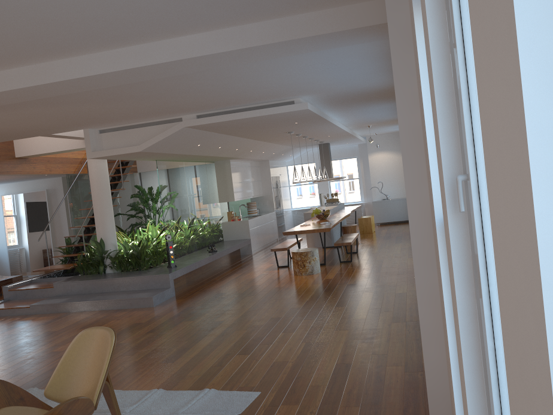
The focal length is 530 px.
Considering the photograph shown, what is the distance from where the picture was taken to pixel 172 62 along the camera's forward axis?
13.9ft

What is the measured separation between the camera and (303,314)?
20.7ft

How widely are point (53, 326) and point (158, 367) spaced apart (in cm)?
300

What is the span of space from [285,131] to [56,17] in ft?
21.7

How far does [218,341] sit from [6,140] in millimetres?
5007

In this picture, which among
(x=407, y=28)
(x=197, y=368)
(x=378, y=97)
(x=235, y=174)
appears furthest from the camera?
(x=235, y=174)

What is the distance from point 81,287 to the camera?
873cm

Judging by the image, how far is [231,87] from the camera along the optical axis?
597cm

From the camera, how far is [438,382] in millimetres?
3030

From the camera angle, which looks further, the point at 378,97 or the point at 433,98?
the point at 378,97

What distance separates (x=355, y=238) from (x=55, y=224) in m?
7.59

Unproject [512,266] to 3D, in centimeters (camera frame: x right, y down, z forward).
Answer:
(22, 6, 49)

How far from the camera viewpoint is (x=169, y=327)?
6.47 metres

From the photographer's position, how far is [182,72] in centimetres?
462

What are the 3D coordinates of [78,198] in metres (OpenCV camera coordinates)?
(-4.23, -0.19, 11.42)

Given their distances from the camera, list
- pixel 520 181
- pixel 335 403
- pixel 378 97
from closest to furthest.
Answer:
pixel 520 181 < pixel 335 403 < pixel 378 97

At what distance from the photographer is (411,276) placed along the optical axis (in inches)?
305

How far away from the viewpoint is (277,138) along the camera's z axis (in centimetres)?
1105

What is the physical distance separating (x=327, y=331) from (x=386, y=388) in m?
1.64

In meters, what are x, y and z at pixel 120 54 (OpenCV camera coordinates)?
(-1.26, -1.23, 4.29)

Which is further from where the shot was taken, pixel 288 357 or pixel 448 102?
pixel 288 357

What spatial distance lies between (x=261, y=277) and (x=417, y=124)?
21.5 feet

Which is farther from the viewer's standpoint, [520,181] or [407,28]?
[407,28]
